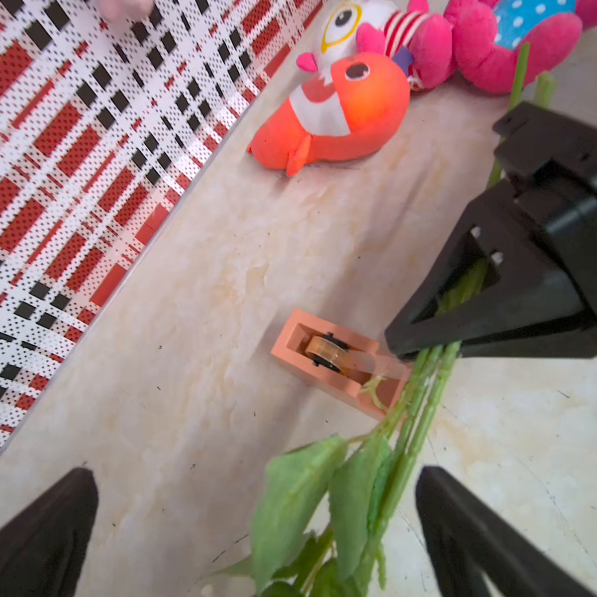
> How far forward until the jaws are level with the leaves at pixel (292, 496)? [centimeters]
I'd say 2 centimeters.
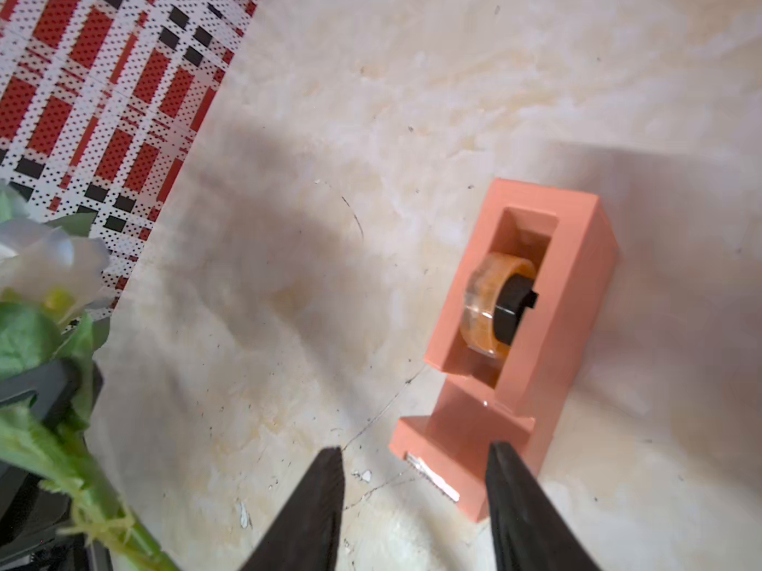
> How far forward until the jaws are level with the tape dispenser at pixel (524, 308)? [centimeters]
I'd say 5 centimeters.
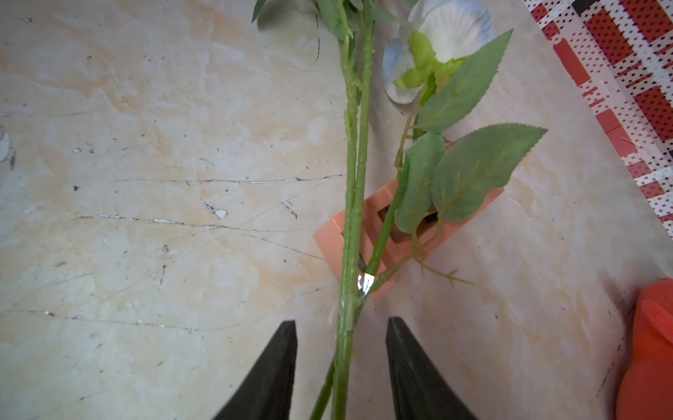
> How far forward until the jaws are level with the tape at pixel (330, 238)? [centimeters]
I'd say 7 centimeters.
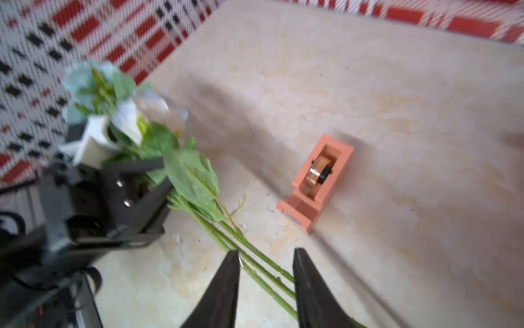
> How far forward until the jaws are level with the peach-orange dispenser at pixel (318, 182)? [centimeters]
I'd say 13 centimeters.
